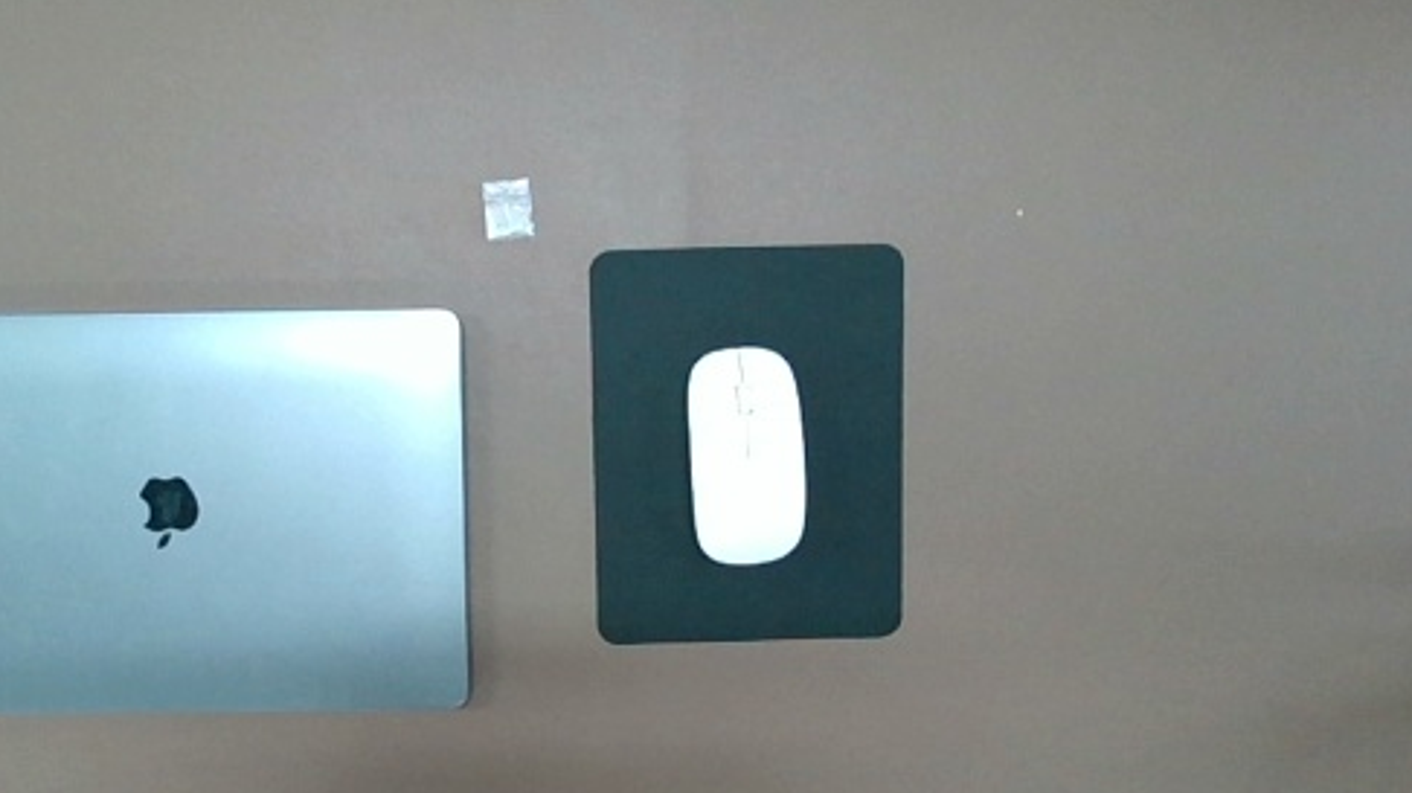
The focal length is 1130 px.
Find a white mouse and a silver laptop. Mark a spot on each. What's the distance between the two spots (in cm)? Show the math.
White mouse: at (745, 390), depth ~ 58.0 cm
Silver laptop: at (187, 506), depth ~ 59.2 cm
Gap in the image plane ~ 29.7 cm
Depth gap = 59.2 - 58.0 = 1.2 cm
Total distance = sqrt(gap in the image plane**2 + depth gap**2) = sqrt(29.7**2 + 1.2**2) = 29.7 cm
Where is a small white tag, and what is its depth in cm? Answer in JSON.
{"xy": [504, 198], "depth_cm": 58.3}
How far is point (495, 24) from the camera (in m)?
0.573
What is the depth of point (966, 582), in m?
0.602
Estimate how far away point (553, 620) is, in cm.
60.5
